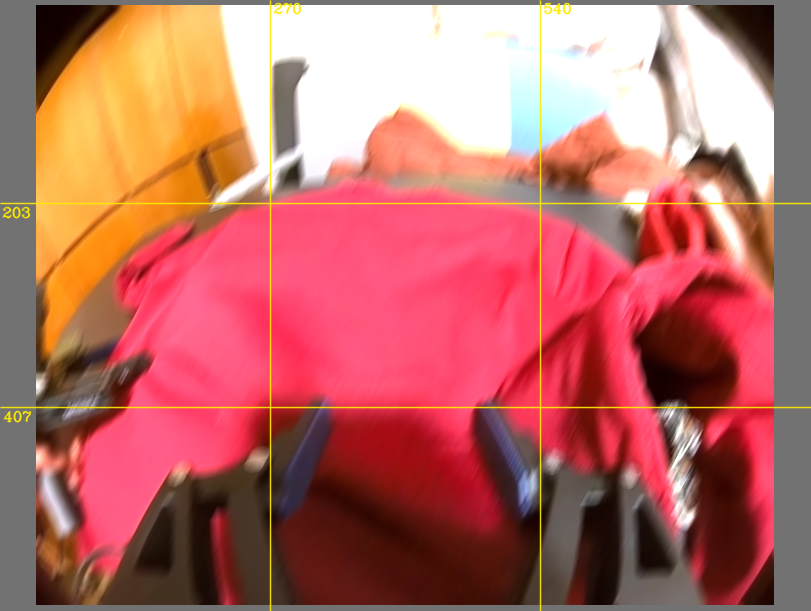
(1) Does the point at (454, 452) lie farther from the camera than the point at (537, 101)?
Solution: No
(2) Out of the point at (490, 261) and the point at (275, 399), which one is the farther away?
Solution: The point at (490, 261)
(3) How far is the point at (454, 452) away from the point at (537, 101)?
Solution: 38.0 inches
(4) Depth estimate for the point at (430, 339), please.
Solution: 5.9 inches
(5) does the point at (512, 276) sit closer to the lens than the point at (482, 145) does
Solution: Yes
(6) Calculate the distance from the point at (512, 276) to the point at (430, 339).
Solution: 2.9 inches
